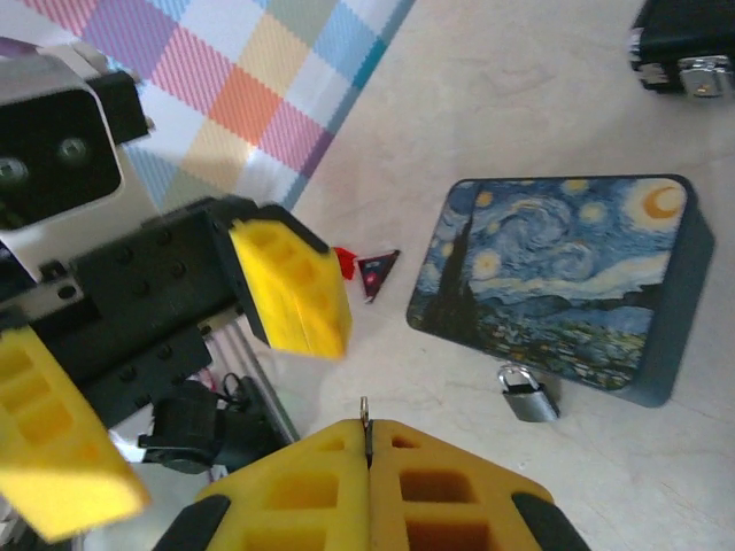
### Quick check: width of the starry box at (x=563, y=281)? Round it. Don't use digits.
Thirteen centimetres.

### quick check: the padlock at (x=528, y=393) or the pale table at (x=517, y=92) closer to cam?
The padlock.

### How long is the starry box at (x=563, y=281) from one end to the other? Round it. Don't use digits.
Eighteen centimetres.

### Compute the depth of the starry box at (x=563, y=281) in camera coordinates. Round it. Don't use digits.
Twenty-eight centimetres.

